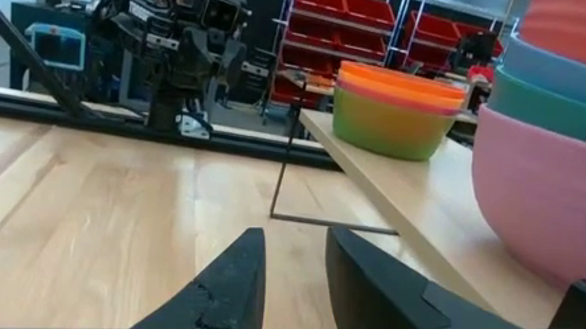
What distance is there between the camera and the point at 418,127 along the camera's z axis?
38.1 centimetres

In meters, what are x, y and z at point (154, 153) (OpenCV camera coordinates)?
(-0.223, -0.017, 0.668)

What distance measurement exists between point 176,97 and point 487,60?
15.160ft

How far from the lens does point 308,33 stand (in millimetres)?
4526

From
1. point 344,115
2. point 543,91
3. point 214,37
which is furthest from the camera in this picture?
point 214,37

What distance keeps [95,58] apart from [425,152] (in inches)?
103.93

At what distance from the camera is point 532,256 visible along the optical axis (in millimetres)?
218

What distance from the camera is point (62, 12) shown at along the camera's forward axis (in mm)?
2358

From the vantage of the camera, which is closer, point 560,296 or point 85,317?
point 560,296

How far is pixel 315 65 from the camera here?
15.067ft

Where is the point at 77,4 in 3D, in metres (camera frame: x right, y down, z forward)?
(-1.307, -0.971, 2.490)

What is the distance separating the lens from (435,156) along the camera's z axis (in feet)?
1.448

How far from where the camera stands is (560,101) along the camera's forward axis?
0.606 ft

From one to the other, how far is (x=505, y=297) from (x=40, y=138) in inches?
24.95

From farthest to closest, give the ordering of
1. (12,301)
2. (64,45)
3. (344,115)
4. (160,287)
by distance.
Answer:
(64,45) > (344,115) > (160,287) > (12,301)

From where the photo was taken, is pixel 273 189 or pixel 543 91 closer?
pixel 543 91

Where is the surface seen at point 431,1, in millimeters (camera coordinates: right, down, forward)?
(1518, -1799, 4957)

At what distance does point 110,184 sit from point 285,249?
0.777 ft

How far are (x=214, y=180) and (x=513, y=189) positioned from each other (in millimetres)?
471

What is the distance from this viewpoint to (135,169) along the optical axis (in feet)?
1.941

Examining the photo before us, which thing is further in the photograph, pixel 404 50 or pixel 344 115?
pixel 404 50

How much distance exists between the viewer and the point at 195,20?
614mm

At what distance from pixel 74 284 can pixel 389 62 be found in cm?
469.0
